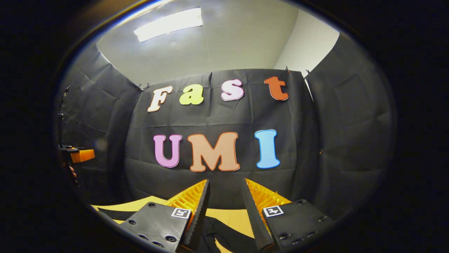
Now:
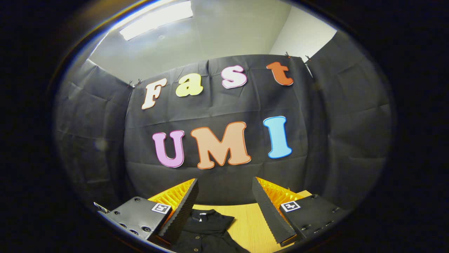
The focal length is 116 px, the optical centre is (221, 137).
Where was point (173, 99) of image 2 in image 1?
[176, 106]
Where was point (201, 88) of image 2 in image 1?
[202, 98]
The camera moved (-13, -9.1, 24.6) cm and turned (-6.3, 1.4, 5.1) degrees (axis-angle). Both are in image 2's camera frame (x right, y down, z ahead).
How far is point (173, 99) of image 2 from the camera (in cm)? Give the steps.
Match in image 1: (176, 106)
Lens distortion: too large to triangulate
Estimated depth ≈ 76.7 cm
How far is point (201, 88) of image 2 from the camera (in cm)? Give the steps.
Match in image 1: (202, 98)
Lens distortion: too large to triangulate
Estimated depth ≈ 74.2 cm
